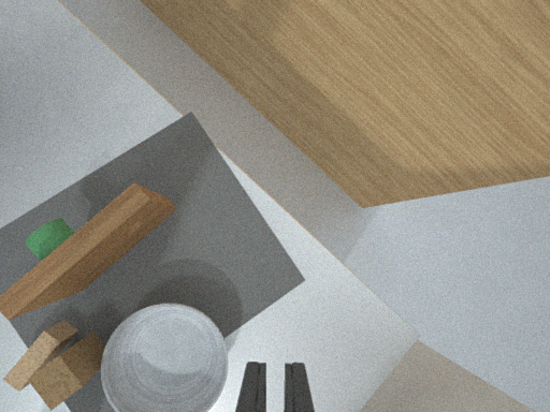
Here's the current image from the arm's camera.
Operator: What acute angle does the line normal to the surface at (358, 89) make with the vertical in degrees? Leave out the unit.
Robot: 90
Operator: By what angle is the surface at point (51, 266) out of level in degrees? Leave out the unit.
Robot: 0
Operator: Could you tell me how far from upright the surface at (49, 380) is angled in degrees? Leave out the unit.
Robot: 90
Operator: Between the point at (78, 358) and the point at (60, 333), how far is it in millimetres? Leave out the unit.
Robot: 55
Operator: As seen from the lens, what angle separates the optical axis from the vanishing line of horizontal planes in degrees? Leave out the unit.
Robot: 83
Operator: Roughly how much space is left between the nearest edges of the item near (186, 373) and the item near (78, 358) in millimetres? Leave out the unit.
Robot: 4
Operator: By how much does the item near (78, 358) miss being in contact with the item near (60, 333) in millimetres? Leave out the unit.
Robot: 6
